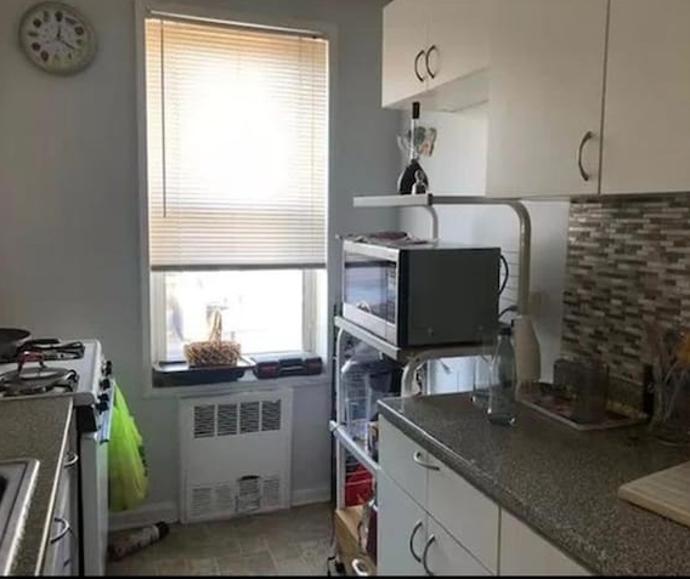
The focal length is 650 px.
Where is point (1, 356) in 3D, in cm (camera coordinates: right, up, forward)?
(-116, -23, 222)

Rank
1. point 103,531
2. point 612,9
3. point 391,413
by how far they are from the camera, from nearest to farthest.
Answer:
point 612,9
point 391,413
point 103,531

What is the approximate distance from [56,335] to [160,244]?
1.85 ft

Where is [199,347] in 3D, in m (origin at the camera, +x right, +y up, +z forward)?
(-0.65, -0.26, 2.94)

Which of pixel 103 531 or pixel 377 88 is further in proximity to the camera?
pixel 377 88

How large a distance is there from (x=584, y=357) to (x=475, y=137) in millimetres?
981

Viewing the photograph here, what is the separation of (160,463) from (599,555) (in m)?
2.29

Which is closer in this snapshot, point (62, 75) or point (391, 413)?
point (391, 413)

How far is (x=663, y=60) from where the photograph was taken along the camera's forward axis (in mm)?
1189

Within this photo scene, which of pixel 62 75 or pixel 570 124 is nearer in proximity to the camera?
pixel 570 124

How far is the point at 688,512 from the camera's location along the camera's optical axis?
110 centimetres

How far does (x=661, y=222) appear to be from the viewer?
63.8 inches

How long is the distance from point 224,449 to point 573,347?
5.54ft

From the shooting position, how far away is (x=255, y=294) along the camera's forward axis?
312 cm

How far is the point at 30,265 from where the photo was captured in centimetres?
266

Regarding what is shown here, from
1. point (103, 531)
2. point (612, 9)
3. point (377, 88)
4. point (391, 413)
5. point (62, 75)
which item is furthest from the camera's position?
point (377, 88)

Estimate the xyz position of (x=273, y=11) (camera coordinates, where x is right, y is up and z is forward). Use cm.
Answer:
(-31, 122, 288)

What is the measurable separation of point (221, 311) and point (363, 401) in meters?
0.91

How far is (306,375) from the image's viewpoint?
10.1 feet

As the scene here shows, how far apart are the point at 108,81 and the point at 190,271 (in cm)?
84

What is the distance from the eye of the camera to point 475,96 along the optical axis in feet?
7.28

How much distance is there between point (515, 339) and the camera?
186 cm

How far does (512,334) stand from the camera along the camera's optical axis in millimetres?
1861
